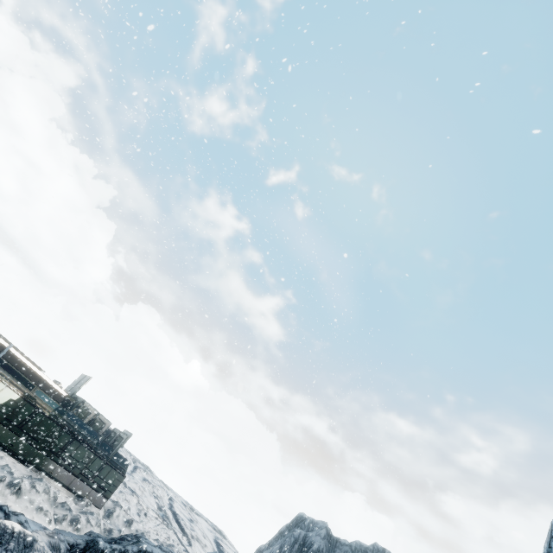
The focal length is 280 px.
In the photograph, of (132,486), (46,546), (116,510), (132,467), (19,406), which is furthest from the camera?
(132,467)

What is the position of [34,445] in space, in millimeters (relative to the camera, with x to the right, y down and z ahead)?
(-17865, 12496, 20453)

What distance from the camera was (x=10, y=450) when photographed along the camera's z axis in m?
19.5

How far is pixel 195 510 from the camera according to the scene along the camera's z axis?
55.5m

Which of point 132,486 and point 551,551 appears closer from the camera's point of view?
point 551,551

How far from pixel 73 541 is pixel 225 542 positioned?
56.1 metres

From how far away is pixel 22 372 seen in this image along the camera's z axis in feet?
72.4

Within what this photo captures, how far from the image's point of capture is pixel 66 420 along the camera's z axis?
21797 millimetres

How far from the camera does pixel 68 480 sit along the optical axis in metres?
21.6

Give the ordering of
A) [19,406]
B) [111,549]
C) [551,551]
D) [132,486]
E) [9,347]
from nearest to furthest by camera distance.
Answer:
[111,549]
[551,551]
[19,406]
[9,347]
[132,486]

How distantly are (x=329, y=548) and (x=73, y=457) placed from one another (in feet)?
89.0

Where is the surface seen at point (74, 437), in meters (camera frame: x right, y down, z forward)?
(-16.20, 12.94, 22.20)

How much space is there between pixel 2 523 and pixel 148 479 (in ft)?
148

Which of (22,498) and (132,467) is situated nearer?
(22,498)

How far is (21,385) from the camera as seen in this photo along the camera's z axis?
68.3ft

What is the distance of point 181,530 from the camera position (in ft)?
123

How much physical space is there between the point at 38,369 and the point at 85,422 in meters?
6.21

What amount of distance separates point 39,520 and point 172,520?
29.1m

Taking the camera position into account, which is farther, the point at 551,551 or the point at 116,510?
the point at 116,510

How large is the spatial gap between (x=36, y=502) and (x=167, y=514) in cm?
2847

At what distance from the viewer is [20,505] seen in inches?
631

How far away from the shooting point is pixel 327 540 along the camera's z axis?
29688 mm

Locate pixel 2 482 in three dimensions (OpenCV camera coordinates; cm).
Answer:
(-1575, 1183, 1588)
